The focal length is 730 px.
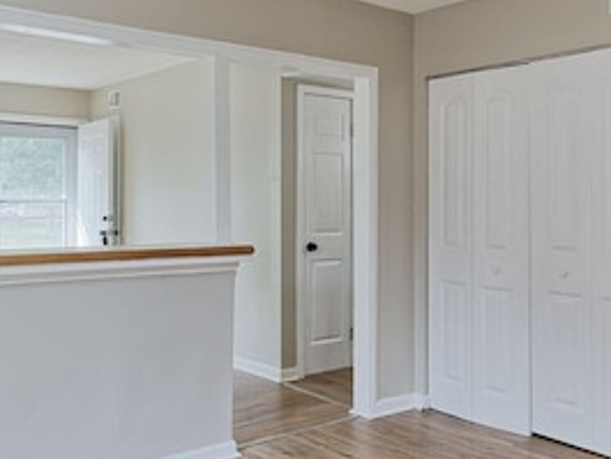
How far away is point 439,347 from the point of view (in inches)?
176

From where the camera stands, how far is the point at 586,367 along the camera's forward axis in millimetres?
3629

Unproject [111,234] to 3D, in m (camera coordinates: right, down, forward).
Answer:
(-1.72, 0.03, 6.90)

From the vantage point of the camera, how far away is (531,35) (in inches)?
149

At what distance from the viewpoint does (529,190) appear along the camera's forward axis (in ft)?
12.7

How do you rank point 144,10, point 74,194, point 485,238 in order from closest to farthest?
1. point 144,10
2. point 485,238
3. point 74,194

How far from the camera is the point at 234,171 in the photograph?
5831mm

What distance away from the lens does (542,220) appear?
378 cm

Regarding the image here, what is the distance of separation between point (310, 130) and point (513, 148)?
1.88 m

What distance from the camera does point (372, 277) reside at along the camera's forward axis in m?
4.35

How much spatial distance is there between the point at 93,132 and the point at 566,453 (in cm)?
512

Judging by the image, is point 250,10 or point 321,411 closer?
point 250,10

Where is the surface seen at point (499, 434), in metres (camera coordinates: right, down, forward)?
(1.09, 1.14, 4.00)

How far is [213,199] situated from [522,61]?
5.98 feet

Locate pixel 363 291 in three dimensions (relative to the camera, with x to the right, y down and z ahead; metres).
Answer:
(0.37, 0.37, 4.41)

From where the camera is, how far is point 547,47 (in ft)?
12.1

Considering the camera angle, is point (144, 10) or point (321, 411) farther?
point (321, 411)

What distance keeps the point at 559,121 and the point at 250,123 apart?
8.54ft

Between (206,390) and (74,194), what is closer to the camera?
(206,390)

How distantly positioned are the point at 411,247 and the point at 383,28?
137 centimetres

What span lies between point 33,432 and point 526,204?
262 cm

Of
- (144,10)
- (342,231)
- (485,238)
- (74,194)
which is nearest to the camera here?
(144,10)

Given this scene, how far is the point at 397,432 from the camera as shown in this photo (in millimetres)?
4111
